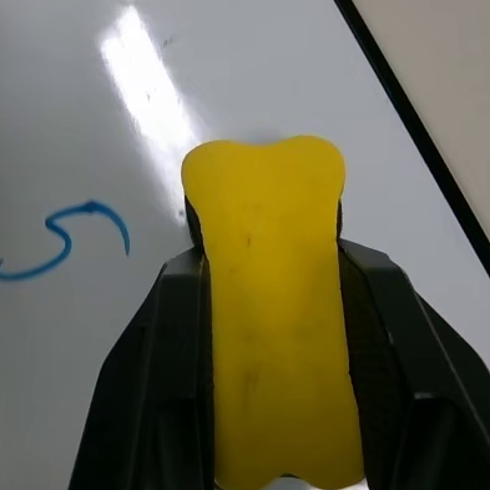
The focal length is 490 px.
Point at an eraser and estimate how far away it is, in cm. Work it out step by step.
Location: (273, 318)
Edges: (261, 144), (282, 475)
Apparent size = sqrt((282 - 261)^2 + (475 - 144)^2) = 332 px
Real size: about 6.0 cm
Distance from the camera = focal length * real size / apparent size = 490 * 6.0 / 332 = 8.9 cm
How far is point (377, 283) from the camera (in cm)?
7.6
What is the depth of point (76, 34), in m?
0.137
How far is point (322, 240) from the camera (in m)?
0.091
